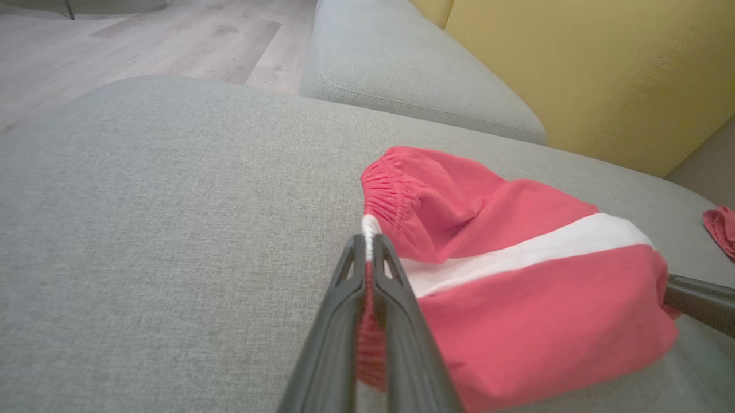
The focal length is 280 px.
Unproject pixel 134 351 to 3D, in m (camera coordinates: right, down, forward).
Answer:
(-0.110, 0.063, 0.128)

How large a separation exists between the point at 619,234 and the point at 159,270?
0.874ft

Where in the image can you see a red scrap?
(720, 226)

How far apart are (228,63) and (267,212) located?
4.588ft

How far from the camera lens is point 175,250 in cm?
16.5

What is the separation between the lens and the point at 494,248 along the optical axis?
0.164 meters

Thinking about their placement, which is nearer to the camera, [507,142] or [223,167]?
[223,167]

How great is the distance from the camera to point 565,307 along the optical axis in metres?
0.130

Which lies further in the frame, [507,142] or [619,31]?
[619,31]

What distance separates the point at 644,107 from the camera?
0.530 m

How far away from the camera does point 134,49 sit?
1159 mm

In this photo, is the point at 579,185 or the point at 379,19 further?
the point at 379,19

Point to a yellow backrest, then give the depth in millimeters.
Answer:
[575,74], 632 millimeters

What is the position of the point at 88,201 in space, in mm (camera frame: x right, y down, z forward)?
(-183, -11, 177)

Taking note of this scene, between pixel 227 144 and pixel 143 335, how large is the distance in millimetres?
168

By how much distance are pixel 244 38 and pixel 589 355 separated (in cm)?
195.3

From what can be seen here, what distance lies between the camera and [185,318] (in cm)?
14.2

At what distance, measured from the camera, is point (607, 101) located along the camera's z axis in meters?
0.560

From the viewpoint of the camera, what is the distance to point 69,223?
16.3 cm
